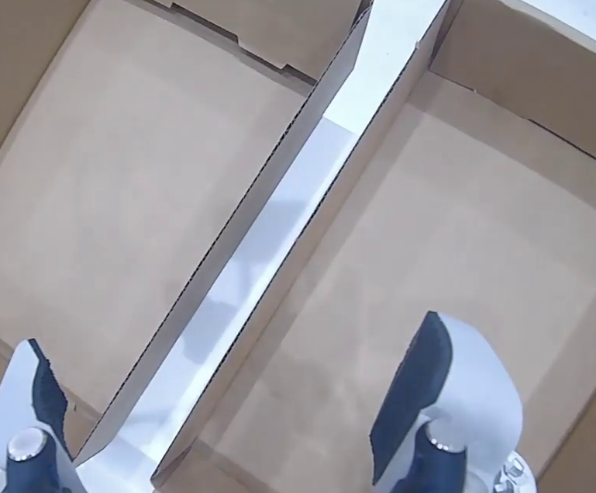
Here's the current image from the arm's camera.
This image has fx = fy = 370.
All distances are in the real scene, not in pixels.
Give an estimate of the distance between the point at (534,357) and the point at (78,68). approx. 0.376 metres
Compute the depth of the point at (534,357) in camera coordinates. approx. 0.247 metres
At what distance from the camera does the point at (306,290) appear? approx. 0.249 metres
